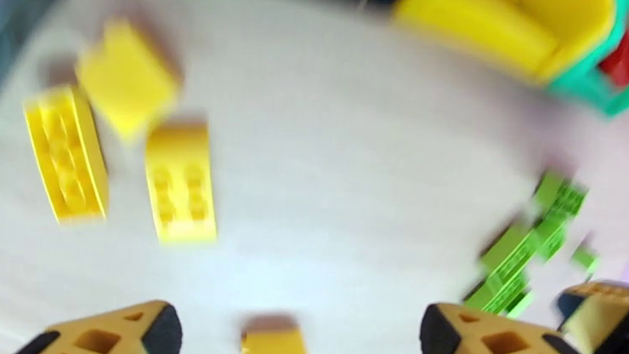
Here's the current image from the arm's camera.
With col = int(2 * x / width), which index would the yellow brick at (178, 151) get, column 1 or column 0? column 0
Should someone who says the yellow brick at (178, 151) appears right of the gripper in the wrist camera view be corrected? yes
